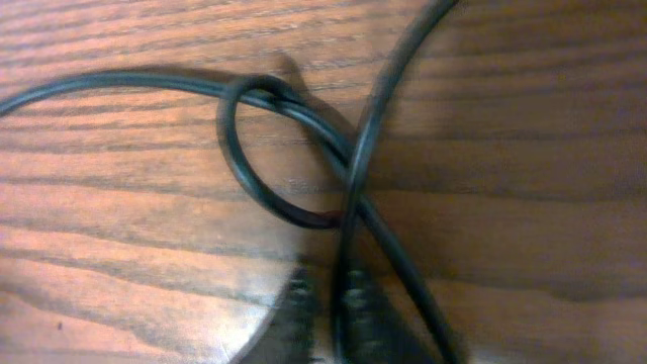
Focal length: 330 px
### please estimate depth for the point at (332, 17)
10.2 centimeters.

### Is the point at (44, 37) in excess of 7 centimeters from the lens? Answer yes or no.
Yes.

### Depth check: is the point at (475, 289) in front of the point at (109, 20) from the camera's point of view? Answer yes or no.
Yes.

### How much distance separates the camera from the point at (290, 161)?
10.3 centimeters.

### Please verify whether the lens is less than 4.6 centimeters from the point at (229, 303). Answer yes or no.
No.

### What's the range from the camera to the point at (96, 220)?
11.8 centimeters.

